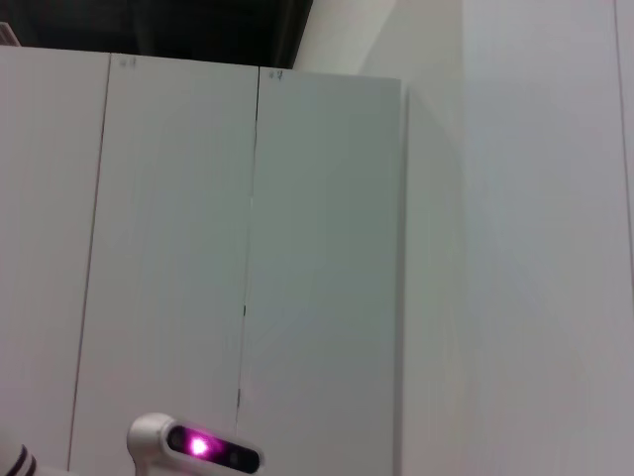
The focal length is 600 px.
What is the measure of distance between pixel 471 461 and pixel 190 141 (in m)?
0.828

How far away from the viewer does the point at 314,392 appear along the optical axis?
125.4cm

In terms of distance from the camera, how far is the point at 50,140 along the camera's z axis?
1235 mm

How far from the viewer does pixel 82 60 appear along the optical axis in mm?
1277

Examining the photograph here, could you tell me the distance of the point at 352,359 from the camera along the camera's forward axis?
127.0 cm

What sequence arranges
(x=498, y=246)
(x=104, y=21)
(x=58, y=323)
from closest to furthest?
(x=498, y=246) < (x=58, y=323) < (x=104, y=21)

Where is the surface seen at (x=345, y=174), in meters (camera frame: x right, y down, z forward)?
(0.047, -0.146, 1.325)

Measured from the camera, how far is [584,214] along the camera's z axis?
27.17 inches

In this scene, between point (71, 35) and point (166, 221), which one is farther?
point (71, 35)

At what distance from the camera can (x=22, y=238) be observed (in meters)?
1.200

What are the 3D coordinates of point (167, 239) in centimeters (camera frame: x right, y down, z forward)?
(-32.3, -0.1, 124.3)

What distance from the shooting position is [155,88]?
1.289 m

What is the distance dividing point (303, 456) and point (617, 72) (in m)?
0.935

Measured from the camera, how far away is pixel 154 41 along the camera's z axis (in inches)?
150.30

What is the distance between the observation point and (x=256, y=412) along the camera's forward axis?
124.3cm

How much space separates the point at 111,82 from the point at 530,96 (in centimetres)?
87.1

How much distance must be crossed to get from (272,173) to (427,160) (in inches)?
13.20

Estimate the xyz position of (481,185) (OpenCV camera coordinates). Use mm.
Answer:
(249, -85, 947)

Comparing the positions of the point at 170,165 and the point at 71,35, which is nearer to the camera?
the point at 170,165

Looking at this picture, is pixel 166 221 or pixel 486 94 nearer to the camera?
pixel 486 94

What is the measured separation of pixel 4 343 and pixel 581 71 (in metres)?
1.117

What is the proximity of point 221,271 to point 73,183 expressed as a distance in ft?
1.132

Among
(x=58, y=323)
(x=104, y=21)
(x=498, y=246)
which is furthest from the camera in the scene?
(x=104, y=21)
